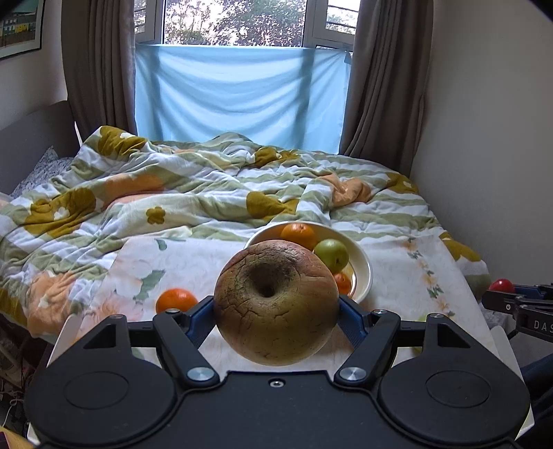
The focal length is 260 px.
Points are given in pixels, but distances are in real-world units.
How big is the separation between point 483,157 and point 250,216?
3.122 feet

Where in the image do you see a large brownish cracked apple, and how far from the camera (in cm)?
[275,302], 11.5 cm

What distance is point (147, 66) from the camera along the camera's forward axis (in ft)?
3.734

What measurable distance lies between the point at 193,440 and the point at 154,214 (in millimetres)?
801

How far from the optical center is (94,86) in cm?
98.4

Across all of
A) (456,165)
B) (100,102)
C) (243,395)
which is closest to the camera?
(243,395)

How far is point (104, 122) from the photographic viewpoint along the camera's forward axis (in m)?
1.134

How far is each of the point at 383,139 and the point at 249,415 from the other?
158.2cm

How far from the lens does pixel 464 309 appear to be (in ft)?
1.150

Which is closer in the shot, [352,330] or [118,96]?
[352,330]

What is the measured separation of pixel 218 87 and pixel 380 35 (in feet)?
3.166

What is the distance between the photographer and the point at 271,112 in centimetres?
140.6

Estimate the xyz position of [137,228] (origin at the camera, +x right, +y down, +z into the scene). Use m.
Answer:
(-0.425, -0.038, 0.708)

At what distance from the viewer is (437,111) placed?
1010 millimetres

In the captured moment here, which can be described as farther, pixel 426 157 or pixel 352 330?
pixel 426 157

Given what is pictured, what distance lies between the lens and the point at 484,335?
0.300m

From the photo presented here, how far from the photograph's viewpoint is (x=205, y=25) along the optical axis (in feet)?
3.444

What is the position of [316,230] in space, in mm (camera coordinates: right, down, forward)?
(69, -18, 451)
